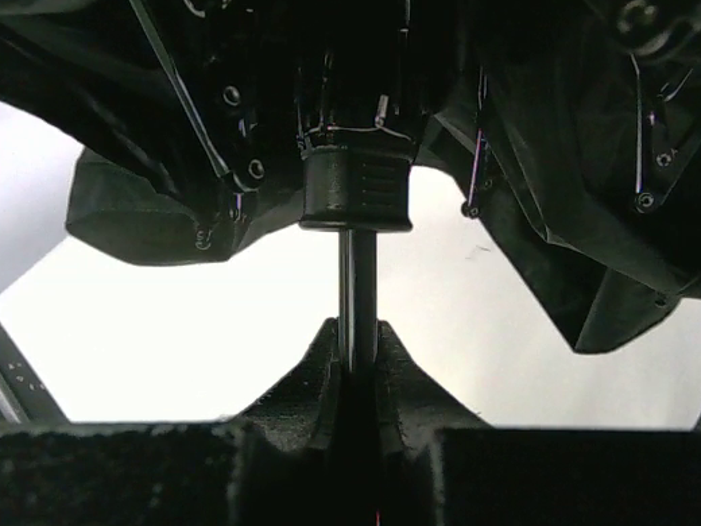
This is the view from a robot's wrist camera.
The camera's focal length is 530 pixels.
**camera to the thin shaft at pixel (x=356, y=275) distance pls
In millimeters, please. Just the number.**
109

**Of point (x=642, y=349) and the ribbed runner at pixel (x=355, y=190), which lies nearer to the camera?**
ribbed runner at pixel (x=355, y=190)

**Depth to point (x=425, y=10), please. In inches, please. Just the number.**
4.0

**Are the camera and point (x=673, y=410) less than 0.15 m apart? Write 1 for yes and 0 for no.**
0

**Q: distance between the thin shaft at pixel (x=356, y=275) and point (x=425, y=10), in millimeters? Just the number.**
54

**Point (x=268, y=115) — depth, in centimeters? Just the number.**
11.1

